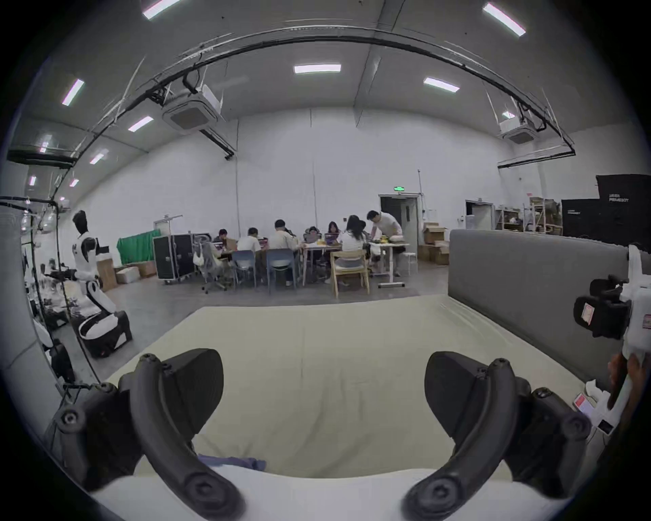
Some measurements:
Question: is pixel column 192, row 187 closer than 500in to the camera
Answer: Yes

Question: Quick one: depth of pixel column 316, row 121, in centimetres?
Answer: 532.8cm

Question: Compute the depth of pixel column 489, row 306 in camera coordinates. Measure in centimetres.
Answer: 85.3cm

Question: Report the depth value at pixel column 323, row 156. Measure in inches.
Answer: 218.5in

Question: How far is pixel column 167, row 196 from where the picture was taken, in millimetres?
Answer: 5440mm

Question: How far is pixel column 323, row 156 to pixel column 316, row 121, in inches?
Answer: 54.2in

